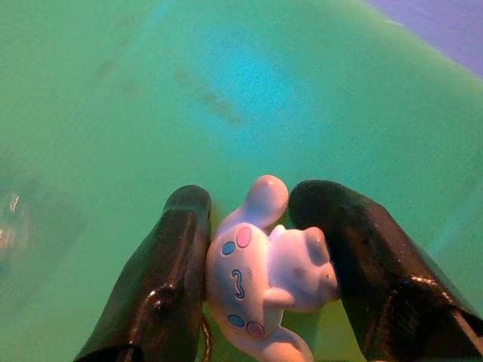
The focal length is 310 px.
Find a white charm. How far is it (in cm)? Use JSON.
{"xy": [268, 276], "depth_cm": 7.8}
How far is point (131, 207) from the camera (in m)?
0.115
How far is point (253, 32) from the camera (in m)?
0.120
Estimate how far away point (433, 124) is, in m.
0.109
